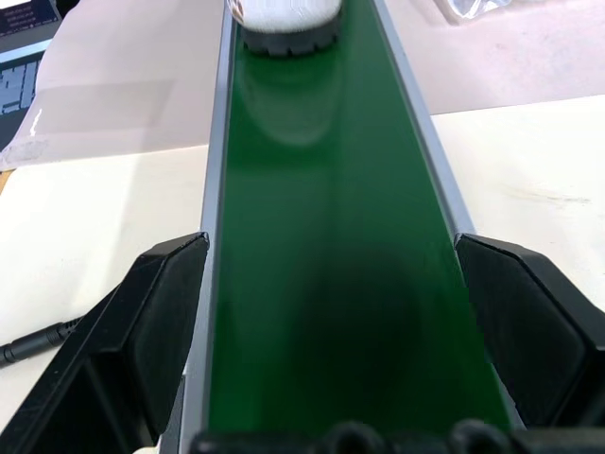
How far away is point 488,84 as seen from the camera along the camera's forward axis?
26.3cm

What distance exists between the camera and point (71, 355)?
0.058 metres

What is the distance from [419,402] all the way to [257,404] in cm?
3.9

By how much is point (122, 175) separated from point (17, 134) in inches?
4.29

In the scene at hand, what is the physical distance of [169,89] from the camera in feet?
0.958

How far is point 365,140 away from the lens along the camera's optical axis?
14.4 cm

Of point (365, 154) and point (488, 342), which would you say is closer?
point (488, 342)

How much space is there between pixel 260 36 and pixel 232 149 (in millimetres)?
71

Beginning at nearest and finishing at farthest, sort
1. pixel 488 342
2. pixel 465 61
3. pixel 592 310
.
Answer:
pixel 592 310 → pixel 488 342 → pixel 465 61

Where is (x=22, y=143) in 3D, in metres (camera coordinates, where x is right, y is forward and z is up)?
(-0.207, 0.274, 0.062)

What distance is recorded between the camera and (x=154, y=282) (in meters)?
0.070

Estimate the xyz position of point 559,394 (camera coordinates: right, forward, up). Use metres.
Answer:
(0.044, 0.063, -0.029)

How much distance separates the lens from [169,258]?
7.9 centimetres

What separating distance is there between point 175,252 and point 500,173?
195mm

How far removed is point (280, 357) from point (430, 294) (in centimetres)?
4.3

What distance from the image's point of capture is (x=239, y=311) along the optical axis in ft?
0.349

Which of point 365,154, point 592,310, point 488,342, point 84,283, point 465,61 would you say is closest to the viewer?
point 592,310

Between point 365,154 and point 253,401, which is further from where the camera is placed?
point 365,154

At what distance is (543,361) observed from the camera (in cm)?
6.7

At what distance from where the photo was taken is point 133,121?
0.275 metres

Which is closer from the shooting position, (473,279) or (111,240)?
(473,279)

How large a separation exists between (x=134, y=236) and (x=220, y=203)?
0.365 feet

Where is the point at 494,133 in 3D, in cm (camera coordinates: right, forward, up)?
(11.9, 23.1, 5.8)
